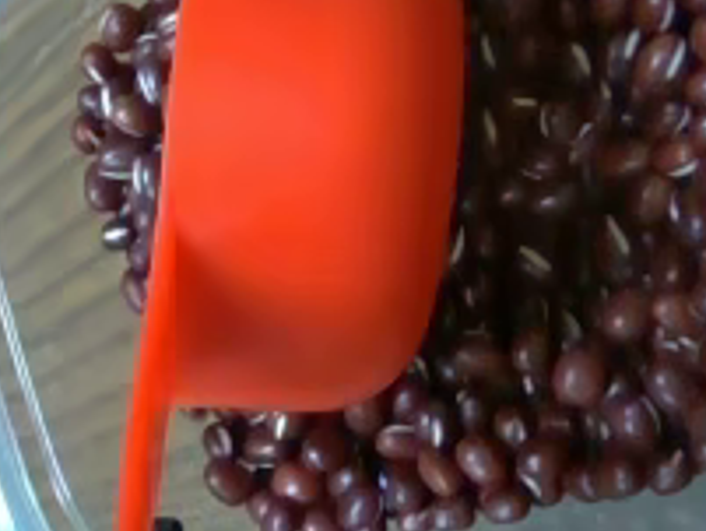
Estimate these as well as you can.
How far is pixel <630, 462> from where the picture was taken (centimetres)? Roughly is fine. 14
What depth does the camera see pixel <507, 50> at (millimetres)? 151
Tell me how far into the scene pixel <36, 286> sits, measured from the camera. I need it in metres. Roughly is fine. 0.25
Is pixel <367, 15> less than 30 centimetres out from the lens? yes
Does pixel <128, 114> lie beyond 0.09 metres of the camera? yes
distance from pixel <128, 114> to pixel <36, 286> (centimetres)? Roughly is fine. 10
